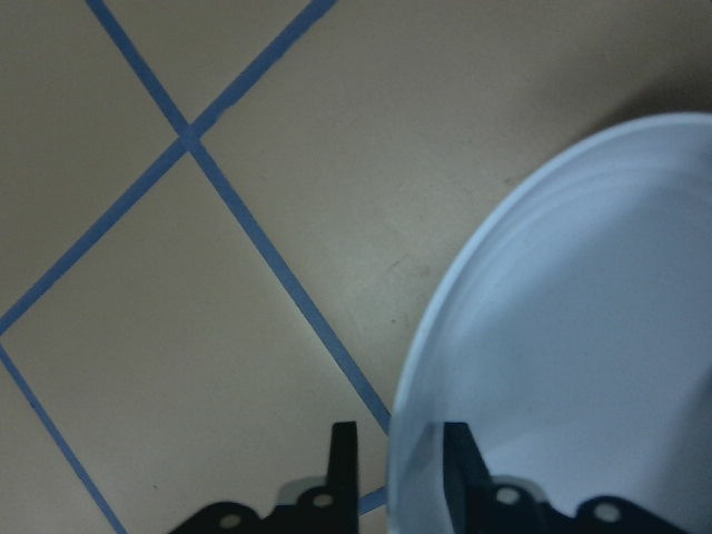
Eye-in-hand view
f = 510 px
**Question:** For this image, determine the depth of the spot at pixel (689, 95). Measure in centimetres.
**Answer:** Roughly 21.4 centimetres from the viewpoint.

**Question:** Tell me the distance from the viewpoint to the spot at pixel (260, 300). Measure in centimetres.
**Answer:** The depth is 30.3 centimetres.

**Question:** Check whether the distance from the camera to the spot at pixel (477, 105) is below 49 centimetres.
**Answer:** Yes

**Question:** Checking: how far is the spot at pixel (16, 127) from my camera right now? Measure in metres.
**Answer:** I'd say 0.338 metres.

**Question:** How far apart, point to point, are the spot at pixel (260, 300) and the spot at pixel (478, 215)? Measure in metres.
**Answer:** 0.135 metres

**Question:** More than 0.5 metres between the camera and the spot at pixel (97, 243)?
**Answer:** No

